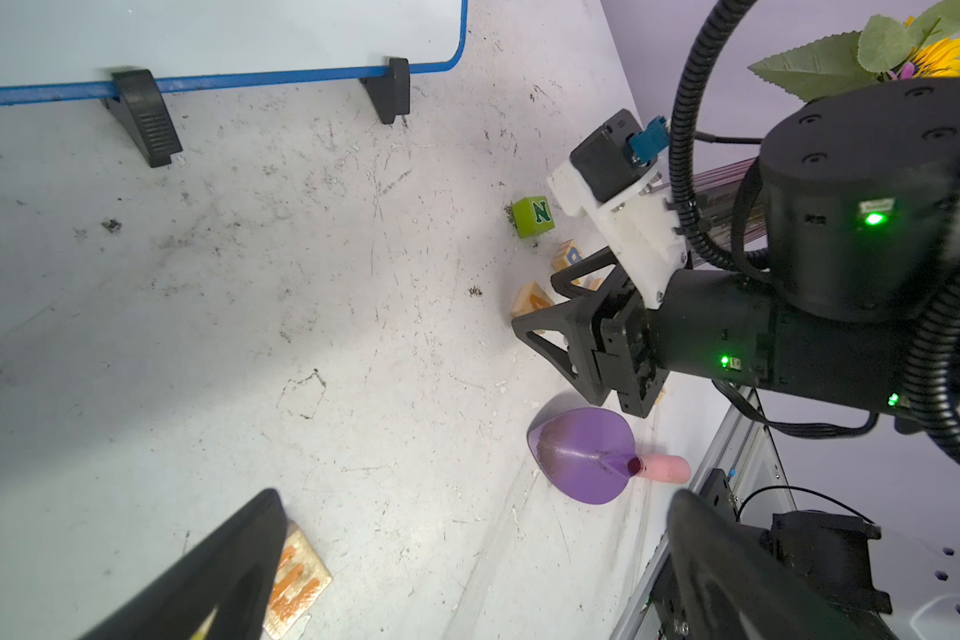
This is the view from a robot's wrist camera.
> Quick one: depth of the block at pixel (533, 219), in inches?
13.0 in
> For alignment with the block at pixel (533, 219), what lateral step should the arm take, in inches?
right by 1.8 in
